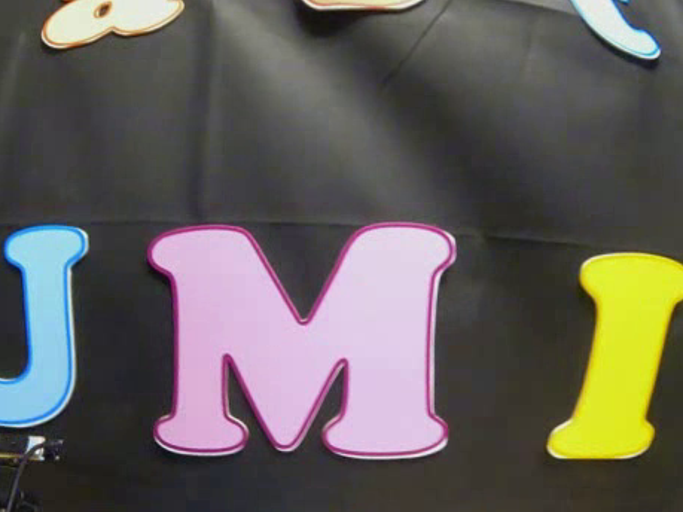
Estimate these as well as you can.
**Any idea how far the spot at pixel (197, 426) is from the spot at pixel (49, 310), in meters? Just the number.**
0.264

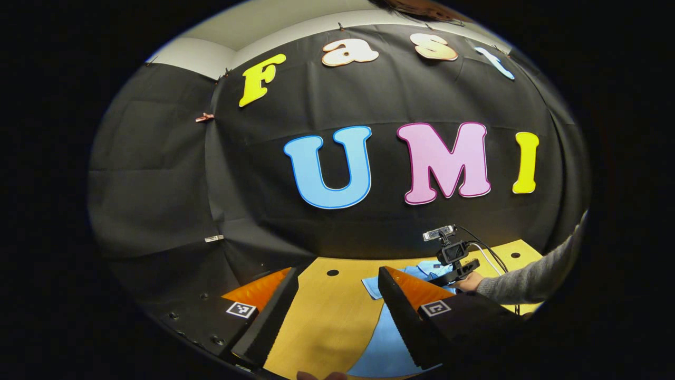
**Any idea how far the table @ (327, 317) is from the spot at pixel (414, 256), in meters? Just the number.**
0.486

